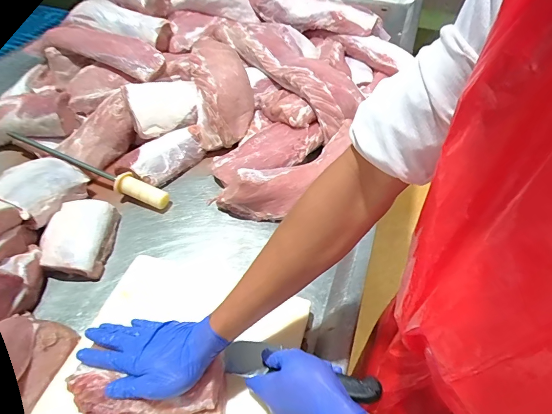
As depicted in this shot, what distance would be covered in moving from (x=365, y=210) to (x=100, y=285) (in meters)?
0.470

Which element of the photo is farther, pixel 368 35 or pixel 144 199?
pixel 368 35

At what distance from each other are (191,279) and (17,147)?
21.64 inches

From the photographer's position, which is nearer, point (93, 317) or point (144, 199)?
point (93, 317)

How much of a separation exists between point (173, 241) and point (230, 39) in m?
0.531

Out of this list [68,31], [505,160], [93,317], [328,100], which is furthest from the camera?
[68,31]

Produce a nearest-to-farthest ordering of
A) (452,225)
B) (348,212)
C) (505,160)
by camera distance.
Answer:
(505,160)
(452,225)
(348,212)

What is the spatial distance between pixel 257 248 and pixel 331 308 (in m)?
0.180

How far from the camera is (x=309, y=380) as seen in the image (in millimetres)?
381

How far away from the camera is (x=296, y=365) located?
0.399 metres

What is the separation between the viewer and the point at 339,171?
13.65 inches

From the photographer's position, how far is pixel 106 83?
0.854 meters

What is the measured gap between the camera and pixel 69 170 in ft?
2.316

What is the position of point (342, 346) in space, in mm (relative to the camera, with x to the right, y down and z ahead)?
(95, 200, 505)

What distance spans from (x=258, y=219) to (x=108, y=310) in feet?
0.974

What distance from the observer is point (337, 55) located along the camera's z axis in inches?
35.83

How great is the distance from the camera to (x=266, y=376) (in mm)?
419

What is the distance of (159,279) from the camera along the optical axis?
602 mm

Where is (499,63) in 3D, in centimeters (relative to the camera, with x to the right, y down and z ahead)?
(12.1, -7.8, 19.1)

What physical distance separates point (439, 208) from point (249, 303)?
0.218 meters

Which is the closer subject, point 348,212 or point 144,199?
point 348,212

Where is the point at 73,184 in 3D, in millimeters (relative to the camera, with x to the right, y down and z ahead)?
(-393, -43, 683)

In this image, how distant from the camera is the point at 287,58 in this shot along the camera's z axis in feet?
2.716
